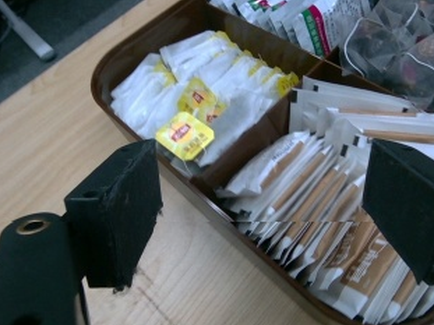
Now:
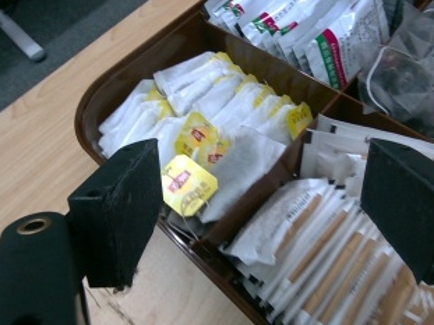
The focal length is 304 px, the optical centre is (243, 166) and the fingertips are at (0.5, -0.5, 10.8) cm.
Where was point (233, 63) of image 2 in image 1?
[231, 41]
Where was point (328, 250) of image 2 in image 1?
[308, 184]
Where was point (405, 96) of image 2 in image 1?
[377, 59]
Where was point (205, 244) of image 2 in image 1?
[202, 182]
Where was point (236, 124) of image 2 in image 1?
[232, 89]
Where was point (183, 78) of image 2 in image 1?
[186, 53]
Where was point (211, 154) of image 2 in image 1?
[210, 115]
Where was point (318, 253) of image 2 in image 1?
[300, 186]
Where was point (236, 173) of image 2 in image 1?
[230, 124]
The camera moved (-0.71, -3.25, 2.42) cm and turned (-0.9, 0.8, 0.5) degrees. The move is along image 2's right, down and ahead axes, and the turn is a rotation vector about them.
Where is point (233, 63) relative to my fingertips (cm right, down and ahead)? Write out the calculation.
Match in image 1: (231, 41)
Lens distortion: small
Corrected for the turn = (231, 41) rotated by (0.9, -0.8, -0.5) degrees = (226, 35)
Disparity in y = 35 − 63 = -28 px
Pixels from centre = 35 − 166 = -131 px
Depth = (focal length × move down − pixels from centre × move ahead) ÷ disparity = (304 × (-3.25) − (-131) × 2.42) ÷ (-28) = (-988 − (-317.02)) ÷ (-28) = -670.98 ÷ (-28) = 24.0 cm
Right of the camera = (x − centre x) × depth ÷ focal length = (233 − 243) × 24.0 ÷ 304 = -0.8 cm
Down from the camera = (y − centre y) × depth ÷ focal length = (63 − 166) × 24.0 ÷ 304 = -8.1 cm
Offset = (right, down, depth) − fingertips = (-0.8, -8.1, 24.0) − (0.5, -0.5, 10.8) = (-1.3, -7.6, 13.2) cm
Between the fingers? no
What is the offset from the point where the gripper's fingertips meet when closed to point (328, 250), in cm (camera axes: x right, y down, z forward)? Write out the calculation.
Match in image 1: (308, 184)
Lens distortion: small
Corrected for the turn = (308, 184) rotated by (0.9, -0.8, -0.5) degrees = (304, 179)
Disparity in y = 179 − 250 = -71 px
Pixels from centre = 179 − 166 = 13 px
Depth = (focal length × move down − pixels from centre × move ahead) ÷ disparity = (304 × (-3.25) − 13 × 2.42) ÷ (-71) = (-988 − 31.46) ÷ (-71) = -1019.46 ÷ (-71) = 14.4 cm
Right of the camera = (x − centre x) × depth ÷ focal length = (328 − 243) × 14.4 ÷ 304 = 4.0 cm
Down from the camera = (y − centre y) × depth ÷ focal length = (250 − 166) × 14.4 ÷ 304 = 4.0 cm
Offset = (right, down, depth) − fingertips = (4.0, 4.0, 14.4) − (0.5, -0.5, 10.8) = (3.5, 4.5, 3.6) cm
Between the fingers? no
